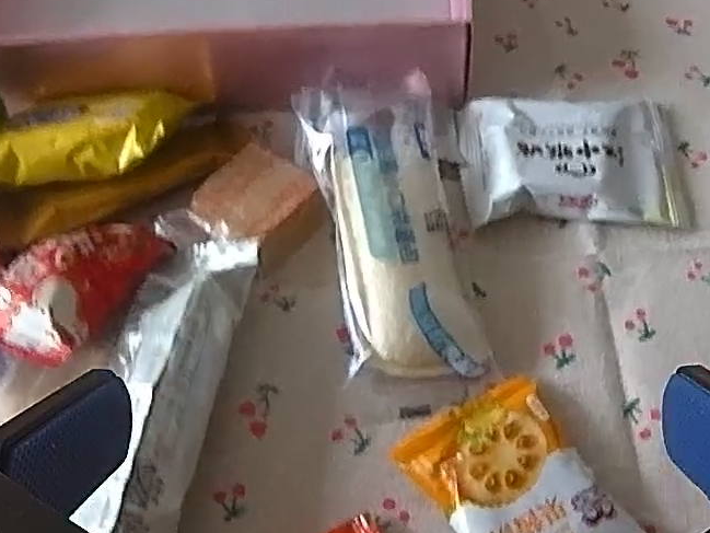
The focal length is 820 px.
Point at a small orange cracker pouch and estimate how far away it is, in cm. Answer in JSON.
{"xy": [523, 491], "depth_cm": 22.0}
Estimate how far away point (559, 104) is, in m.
0.32
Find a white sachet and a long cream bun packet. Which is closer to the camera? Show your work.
White sachet: pixel (572, 163), depth ≈ 29.6 cm
Long cream bun packet: pixel (403, 245), depth ≈ 26.6 cm
Depths: 26.6 < 29.6
Answer: long cream bun packet
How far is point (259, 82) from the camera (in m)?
0.33
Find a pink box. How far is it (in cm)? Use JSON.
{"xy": [220, 37], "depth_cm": 31.0}
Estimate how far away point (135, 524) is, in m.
0.20
